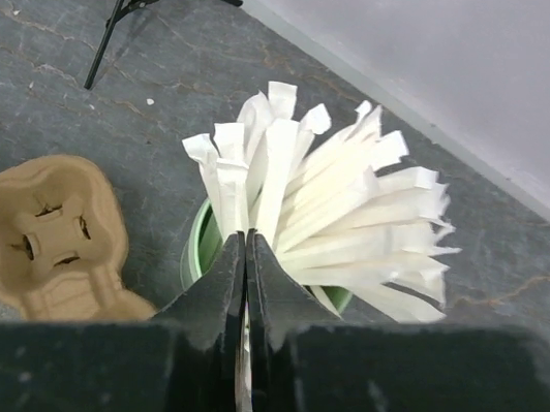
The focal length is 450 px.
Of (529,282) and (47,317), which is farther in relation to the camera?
(529,282)

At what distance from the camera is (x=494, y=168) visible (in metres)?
0.517

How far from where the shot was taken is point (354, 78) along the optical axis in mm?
497

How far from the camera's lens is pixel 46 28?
16.61 inches

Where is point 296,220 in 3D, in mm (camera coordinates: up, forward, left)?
(-8, 250, -11)

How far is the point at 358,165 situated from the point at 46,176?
9.30 inches

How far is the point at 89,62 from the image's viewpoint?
0.426 m

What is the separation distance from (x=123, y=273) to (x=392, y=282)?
259 millimetres

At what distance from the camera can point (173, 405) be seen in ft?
0.113

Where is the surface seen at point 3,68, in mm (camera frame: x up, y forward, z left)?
(130, 404, 258)

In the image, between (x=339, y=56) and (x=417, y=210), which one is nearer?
(x=417, y=210)

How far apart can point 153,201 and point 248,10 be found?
23.7cm

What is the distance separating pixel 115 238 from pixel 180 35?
23.9 cm

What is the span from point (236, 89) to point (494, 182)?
0.307m

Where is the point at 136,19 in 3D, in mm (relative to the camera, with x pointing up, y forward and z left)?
(194, 448, 143)

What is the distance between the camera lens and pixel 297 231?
0.812 feet

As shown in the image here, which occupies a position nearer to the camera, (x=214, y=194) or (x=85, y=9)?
(x=214, y=194)

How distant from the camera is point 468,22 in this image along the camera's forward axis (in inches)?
15.44

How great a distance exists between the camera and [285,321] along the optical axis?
8.0cm

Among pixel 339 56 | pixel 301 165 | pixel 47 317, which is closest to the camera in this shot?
pixel 301 165

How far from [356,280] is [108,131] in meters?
0.296

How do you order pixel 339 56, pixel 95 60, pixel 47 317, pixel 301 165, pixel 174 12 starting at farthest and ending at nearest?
pixel 339 56, pixel 174 12, pixel 95 60, pixel 47 317, pixel 301 165

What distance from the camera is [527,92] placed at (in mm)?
422
